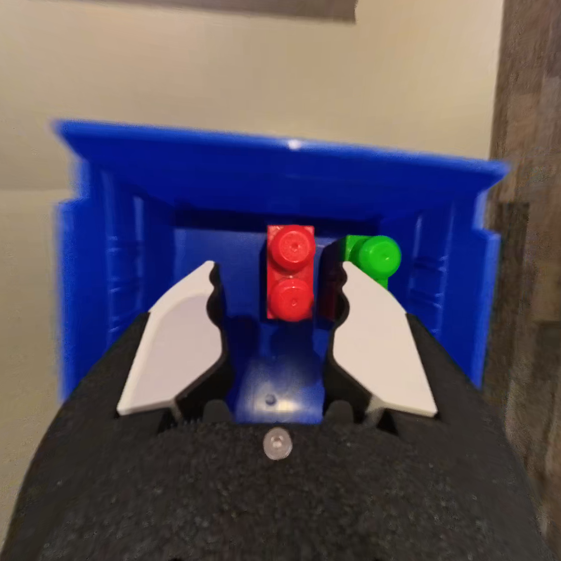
- From this vantage point, how far off is the red two-stud block @ (x=289, y=273)? A rough figure will do.
- About 15 cm.
- The blue bin @ (x=273, y=176) is less than 31 cm from camera, true? Answer yes or no.
- Yes.
- How far off is the blue bin @ (x=273, y=176) from the red two-stud block @ (x=289, y=273)? A rough figure will do.
- About 6 cm.
